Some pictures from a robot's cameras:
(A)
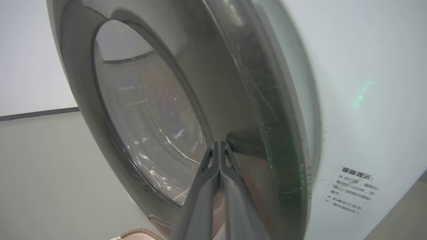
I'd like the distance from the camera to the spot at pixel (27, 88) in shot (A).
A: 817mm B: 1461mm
A: 817mm
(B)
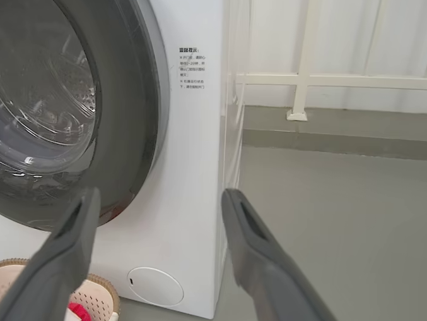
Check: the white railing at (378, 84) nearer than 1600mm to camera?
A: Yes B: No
A: Yes
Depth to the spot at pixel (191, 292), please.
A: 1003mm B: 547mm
B: 547mm
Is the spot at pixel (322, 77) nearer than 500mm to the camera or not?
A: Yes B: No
B: No
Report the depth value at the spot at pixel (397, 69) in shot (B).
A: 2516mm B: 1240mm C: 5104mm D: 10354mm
B: 1240mm
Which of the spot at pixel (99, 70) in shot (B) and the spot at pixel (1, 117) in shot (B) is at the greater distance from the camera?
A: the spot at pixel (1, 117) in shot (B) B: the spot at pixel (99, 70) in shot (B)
A: the spot at pixel (1, 117) in shot (B)
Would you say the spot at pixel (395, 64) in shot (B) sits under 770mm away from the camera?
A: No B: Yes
A: No
